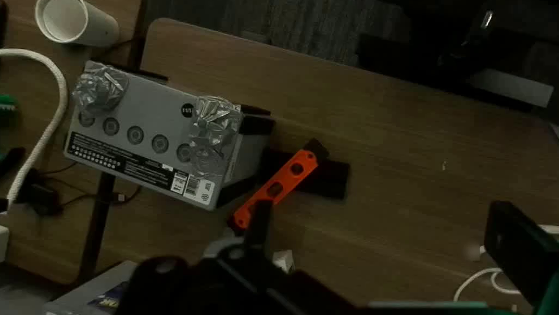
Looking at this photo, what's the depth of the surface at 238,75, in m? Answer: It's about 0.736 m away.
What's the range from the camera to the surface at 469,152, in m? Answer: 0.654 m or so.
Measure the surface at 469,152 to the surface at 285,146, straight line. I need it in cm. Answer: Close to 31.8 cm.
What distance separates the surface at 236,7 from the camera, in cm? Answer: The camera is 145.4 cm from the surface at 236,7.
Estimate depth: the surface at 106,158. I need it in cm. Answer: Approximately 56.1 cm.
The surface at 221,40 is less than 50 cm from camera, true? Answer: no
